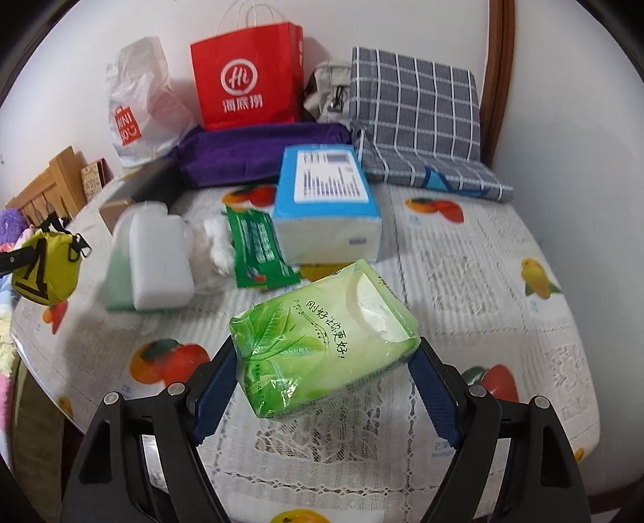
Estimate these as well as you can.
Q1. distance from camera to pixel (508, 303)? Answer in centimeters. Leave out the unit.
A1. 20

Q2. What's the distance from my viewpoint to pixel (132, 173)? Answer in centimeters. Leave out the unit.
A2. 42

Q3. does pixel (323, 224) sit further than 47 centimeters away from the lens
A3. No.

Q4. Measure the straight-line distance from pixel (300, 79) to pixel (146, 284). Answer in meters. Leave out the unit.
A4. 0.54

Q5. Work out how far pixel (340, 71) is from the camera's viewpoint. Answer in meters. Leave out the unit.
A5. 0.38

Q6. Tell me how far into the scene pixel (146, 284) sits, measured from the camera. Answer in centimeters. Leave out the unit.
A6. 15

